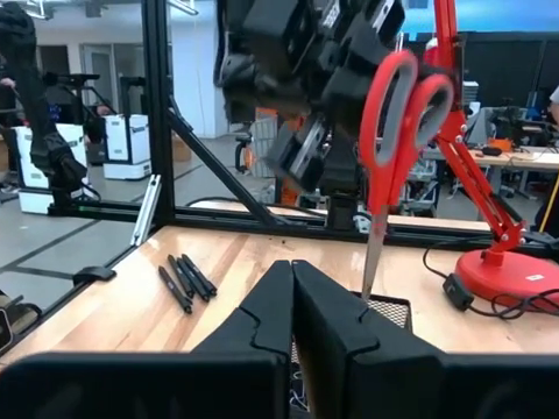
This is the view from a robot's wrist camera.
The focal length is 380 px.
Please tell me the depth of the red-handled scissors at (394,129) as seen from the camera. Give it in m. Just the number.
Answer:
0.235
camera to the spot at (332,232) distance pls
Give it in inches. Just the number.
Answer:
28.6
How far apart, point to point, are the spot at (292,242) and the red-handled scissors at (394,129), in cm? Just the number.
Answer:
48.7
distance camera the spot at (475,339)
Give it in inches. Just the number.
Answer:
18.0
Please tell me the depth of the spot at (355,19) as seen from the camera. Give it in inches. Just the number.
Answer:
11.3
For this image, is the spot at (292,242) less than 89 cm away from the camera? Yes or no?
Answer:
Yes
